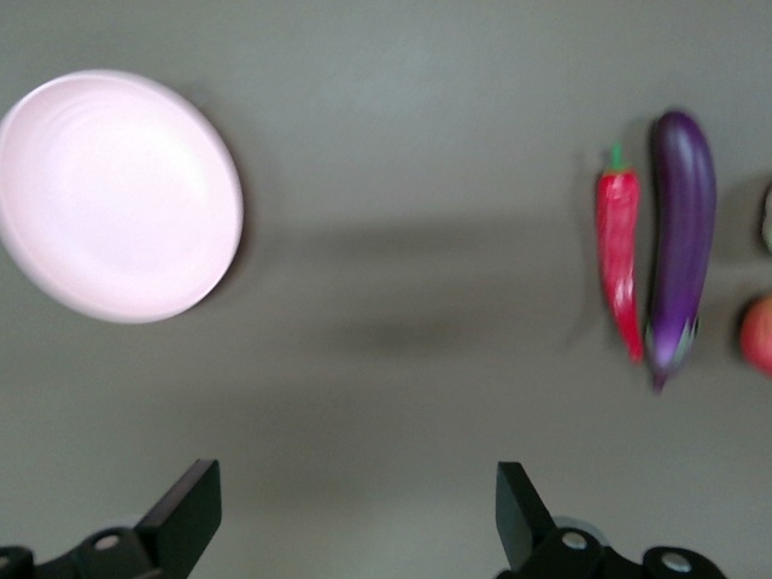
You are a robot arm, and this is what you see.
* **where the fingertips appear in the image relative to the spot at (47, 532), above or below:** above
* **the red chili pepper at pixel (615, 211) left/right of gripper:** right
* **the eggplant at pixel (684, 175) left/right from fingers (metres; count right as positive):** +0.244
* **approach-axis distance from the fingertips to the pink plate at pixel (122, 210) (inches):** 9.5
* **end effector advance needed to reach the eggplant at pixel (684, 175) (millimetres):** 217
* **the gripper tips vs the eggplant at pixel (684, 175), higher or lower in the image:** lower
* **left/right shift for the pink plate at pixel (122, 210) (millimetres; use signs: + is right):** -218
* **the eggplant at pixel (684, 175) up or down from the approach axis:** up
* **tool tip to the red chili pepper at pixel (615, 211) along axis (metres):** 0.233
